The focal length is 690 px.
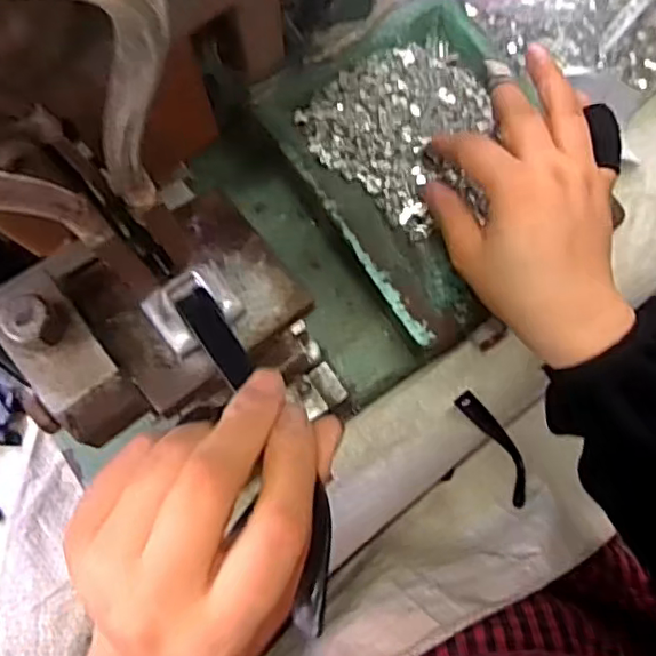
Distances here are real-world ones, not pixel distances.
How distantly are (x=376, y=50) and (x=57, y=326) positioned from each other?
29.4 cm

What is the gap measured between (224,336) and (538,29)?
1.204 ft

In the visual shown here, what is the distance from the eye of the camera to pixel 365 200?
1.445 ft

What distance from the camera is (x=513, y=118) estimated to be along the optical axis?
0.40m

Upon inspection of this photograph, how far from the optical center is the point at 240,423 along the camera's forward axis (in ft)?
0.74

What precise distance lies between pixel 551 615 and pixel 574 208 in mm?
269

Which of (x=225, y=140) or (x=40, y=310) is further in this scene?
(x=225, y=140)

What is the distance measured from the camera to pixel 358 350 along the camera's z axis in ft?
1.45

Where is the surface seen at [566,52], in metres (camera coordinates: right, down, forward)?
(0.173, -0.200, 0.503)

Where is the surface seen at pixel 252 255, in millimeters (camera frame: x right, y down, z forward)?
(-33, -32, 301)

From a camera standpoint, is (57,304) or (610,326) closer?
(57,304)

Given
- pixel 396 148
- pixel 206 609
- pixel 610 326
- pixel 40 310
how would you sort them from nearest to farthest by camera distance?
pixel 206 609
pixel 40 310
pixel 610 326
pixel 396 148

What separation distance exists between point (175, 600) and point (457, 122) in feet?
1.14

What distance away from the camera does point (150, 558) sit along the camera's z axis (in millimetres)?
210

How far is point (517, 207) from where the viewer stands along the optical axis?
0.36 m

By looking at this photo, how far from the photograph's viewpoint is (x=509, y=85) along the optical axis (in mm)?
408

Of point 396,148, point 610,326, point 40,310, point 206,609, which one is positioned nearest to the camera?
point 206,609

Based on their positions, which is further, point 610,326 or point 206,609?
point 610,326

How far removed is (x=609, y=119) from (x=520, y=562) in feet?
0.98

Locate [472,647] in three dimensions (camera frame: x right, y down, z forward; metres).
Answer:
(0.090, 0.199, 0.432)

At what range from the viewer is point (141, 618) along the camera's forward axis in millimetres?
208

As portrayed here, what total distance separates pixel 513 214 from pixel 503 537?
271 mm

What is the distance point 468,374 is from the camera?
0.47 meters
